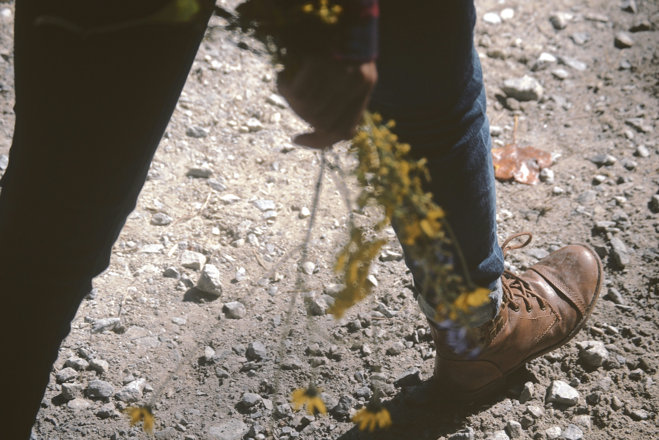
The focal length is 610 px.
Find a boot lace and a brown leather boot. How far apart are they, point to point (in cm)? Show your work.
Boot lace: at (517, 282), depth: about 79.0 cm
Brown leather boot: at (524, 320), depth: about 74.4 cm
Difference across the image: about 4.2 cm
Depth difference = 79.0 - 74.4 = 4.6 cm
Total distance = sqrt(difference across the image^2 + depth difference^2) = sqrt(4.2^2 + 4.6^2) = 6.2 cm
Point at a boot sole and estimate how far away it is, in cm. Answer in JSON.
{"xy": [535, 355], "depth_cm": 76.4}
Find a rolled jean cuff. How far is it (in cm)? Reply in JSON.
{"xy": [476, 313], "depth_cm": 66.5}
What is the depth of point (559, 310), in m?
0.78
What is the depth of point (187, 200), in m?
0.98
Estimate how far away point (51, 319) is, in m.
0.59
